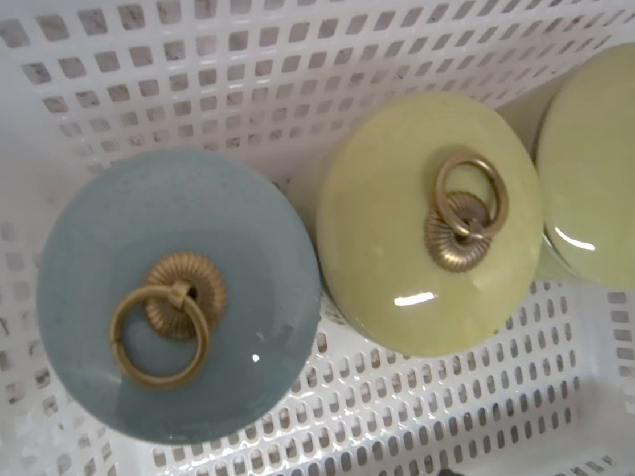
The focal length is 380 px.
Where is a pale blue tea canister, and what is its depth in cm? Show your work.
Location: (179, 275)
Edge pixels: (38, 293), (319, 298)
Apparent size = √((319 - 38)² + (298 - 293)²) = 281 px
Real size ≈ 7.3 cm
Depth = focal length × real size / apparent size = 380 × 7.3 / 281 = 9.9 cm
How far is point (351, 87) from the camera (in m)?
0.157
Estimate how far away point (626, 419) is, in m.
0.223
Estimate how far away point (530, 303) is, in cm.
22.5
